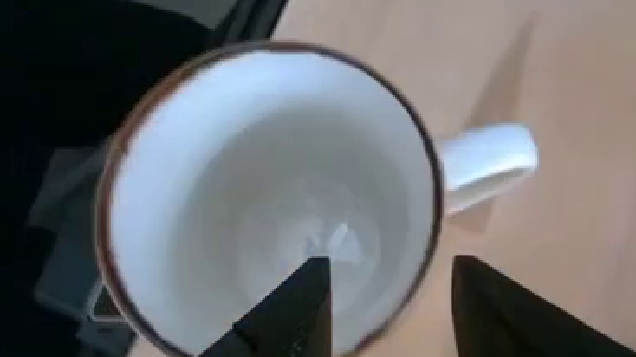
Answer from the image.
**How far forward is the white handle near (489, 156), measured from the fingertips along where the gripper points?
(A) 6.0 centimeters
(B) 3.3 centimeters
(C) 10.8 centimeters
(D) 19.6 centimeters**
A

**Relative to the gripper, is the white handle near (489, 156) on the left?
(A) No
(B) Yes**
A

